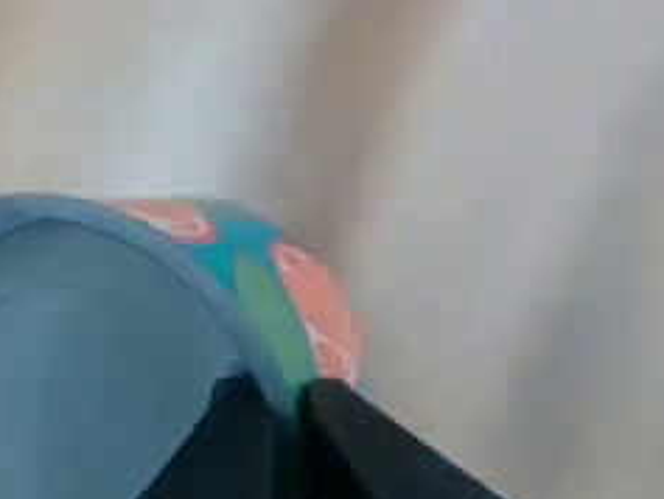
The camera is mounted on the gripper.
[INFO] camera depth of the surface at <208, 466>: 8.0 cm.
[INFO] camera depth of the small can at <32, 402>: 11.6 cm.
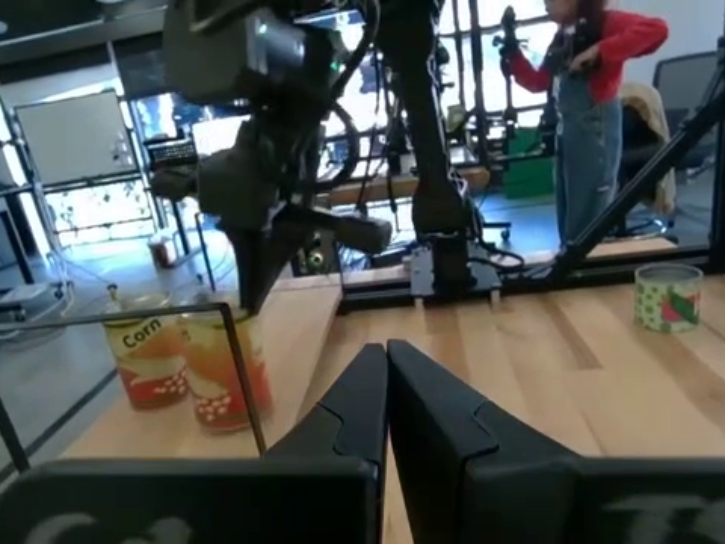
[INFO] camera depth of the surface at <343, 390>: 8.0 cm.
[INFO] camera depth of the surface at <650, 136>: 295.7 cm.
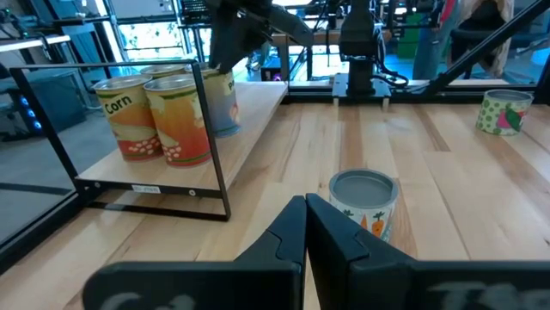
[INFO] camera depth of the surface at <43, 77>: 248.3 cm.
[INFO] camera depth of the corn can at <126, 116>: 33.5 cm.
